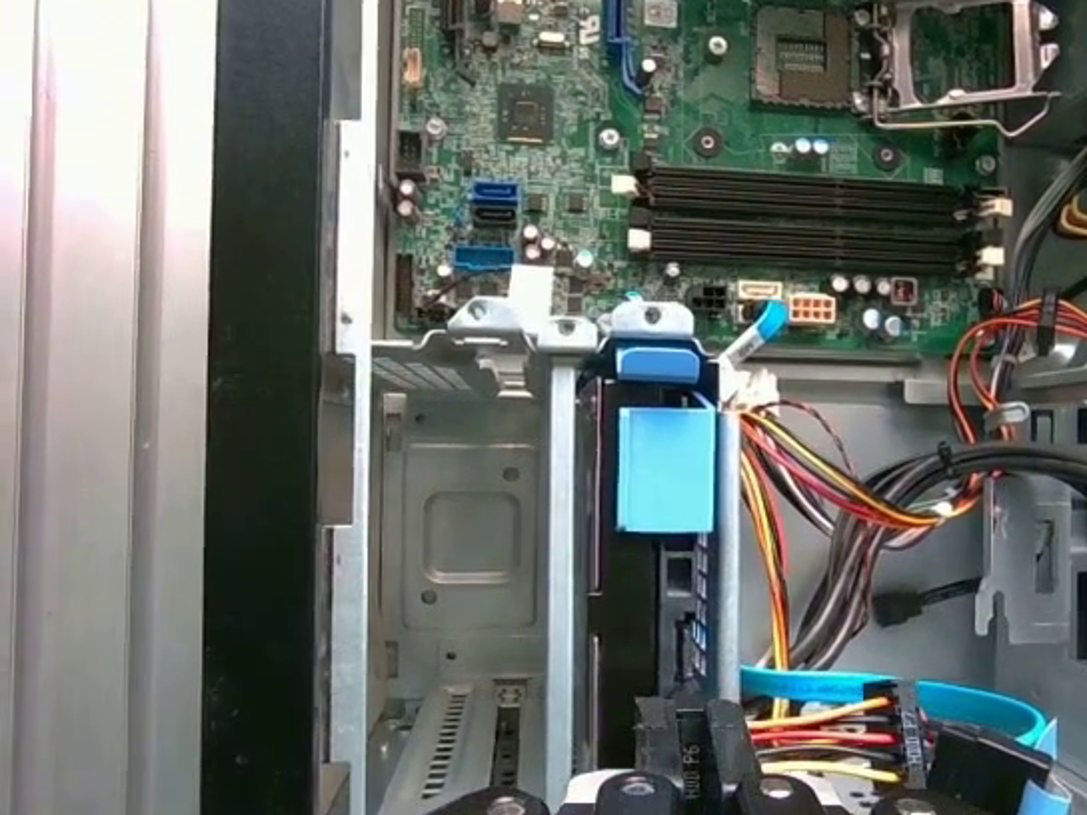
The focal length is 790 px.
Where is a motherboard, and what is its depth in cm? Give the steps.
Pixel: (632, 114)
Opposite edges: (396, 146), (998, 146)
Size in pixels = 998 - 396 = 602 px
True size: about 24.4 cm
Depth = focal length * true size / size in pixels = 790 * 24.4 / 602 = 32.0 cm
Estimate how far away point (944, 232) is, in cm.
32.4
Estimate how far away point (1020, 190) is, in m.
0.342
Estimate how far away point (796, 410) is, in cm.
33.0
